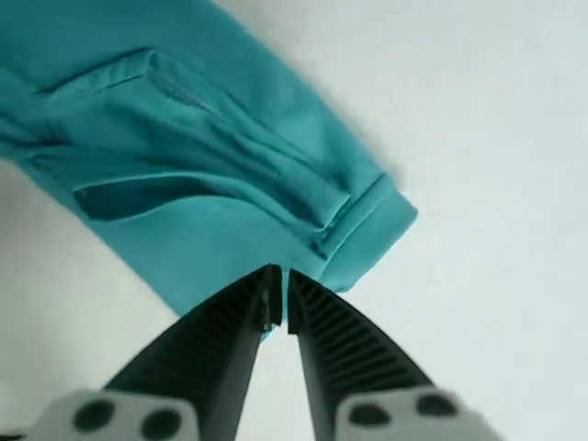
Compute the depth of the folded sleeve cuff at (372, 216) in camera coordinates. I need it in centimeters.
Maybe 19.7cm.

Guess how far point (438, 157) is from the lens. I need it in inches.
About 7.7in from the camera.

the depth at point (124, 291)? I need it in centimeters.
That's 21.9cm.

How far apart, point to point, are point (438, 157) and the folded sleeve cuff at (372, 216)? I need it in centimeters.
Around 4.2cm, point to point.

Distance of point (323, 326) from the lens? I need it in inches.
Roughly 4.1in from the viewpoint.

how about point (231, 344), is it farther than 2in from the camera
yes

